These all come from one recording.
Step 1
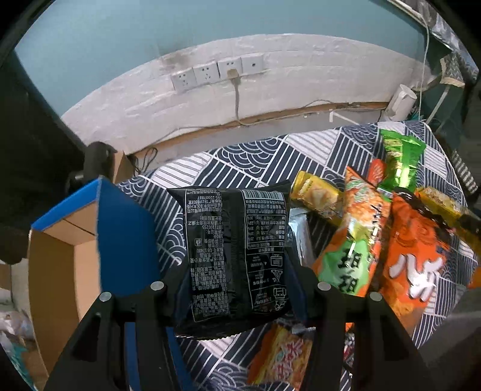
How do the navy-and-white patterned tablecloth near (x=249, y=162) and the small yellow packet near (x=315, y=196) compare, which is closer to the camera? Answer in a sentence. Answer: Of the navy-and-white patterned tablecloth near (x=249, y=162) and the small yellow packet near (x=315, y=196), the shallower in depth is the small yellow packet.
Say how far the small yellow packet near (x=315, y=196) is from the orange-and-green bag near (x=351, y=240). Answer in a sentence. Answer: The orange-and-green bag near (x=351, y=240) lies at a distance from the small yellow packet near (x=315, y=196) of about 8.2 cm.
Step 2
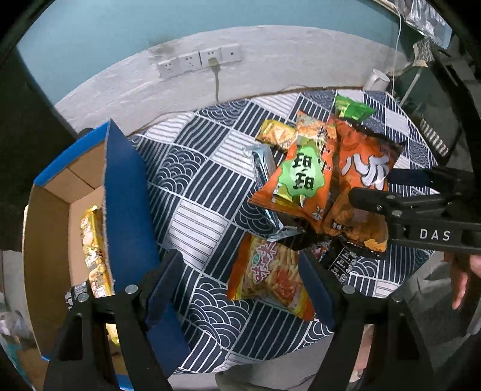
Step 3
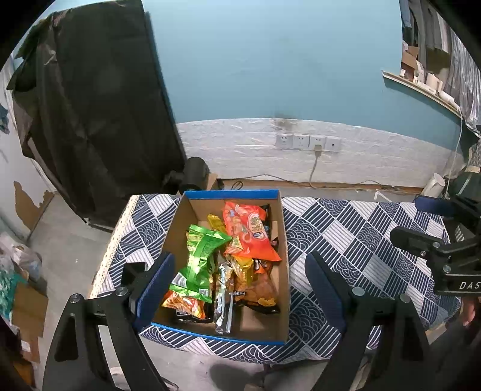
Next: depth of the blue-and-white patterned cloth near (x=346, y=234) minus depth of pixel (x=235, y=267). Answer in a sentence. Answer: Along the optical axis, the blue-and-white patterned cloth near (x=346, y=234) is offset behind pixel (x=235, y=267) by 11.8 cm.
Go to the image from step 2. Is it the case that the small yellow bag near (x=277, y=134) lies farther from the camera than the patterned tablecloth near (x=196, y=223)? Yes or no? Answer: Yes.
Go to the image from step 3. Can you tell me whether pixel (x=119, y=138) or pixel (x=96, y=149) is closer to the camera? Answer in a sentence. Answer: Of the two, pixel (x=119, y=138) and pixel (x=96, y=149), the one nearest the camera is pixel (x=96, y=149).
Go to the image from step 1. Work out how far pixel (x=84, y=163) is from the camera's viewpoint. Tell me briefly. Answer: Pixel (x=84, y=163) is at a depth of 55.6 cm.
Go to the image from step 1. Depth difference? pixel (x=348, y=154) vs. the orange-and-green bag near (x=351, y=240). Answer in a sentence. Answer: The depth of pixel (x=348, y=154) exceeds that of the orange-and-green bag near (x=351, y=240) by 11.4 cm.
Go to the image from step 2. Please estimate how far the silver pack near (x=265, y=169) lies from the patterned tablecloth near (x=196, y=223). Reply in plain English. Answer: Straight-line distance, the silver pack near (x=265, y=169) to the patterned tablecloth near (x=196, y=223): 11.4 cm.
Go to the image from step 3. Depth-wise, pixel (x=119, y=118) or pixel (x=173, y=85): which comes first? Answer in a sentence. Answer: Of pixel (x=119, y=118) and pixel (x=173, y=85), the shallower in depth is pixel (x=119, y=118).
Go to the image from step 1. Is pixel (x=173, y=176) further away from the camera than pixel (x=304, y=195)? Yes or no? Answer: Yes.
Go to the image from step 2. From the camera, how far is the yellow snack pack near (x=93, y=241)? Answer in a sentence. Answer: The camera sees the yellow snack pack near (x=93, y=241) at a depth of 20.4 cm.
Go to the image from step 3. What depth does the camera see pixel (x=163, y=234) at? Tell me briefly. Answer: The distance between the lens and pixel (x=163, y=234) is 47.8 cm.
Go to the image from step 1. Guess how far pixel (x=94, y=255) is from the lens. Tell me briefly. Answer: The z-distance from the camera to pixel (x=94, y=255) is 23.5 cm.
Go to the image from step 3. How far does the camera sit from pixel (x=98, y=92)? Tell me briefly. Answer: In camera coordinates, pixel (x=98, y=92) has a depth of 36.6 cm.
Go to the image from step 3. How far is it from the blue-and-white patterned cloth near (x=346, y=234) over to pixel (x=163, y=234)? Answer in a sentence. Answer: Measured in 3D, the distance from the blue-and-white patterned cloth near (x=346, y=234) to pixel (x=163, y=234) is 49.0 cm.
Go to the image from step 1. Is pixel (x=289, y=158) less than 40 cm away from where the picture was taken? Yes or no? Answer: Yes.
